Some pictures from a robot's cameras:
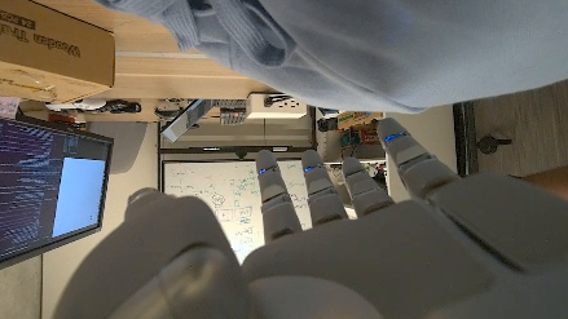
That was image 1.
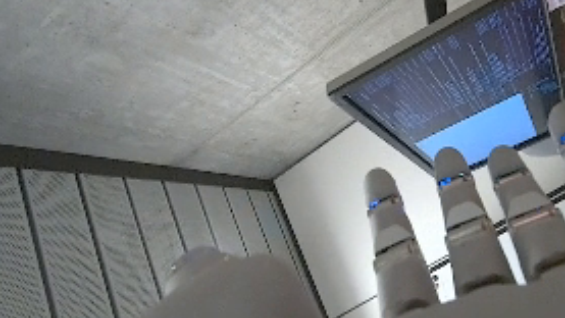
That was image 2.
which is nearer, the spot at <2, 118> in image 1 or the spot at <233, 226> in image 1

the spot at <2, 118> in image 1

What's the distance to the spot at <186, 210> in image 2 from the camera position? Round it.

about 217 centimeters

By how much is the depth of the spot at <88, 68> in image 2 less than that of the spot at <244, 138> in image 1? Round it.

72 centimeters

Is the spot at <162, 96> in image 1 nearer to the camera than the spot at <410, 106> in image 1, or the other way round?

the spot at <410, 106> in image 1

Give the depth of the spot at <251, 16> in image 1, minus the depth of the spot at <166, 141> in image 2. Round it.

-188 centimeters

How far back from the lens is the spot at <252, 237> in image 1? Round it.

about 219 centimeters

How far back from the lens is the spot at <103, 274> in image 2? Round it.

about 169 centimeters

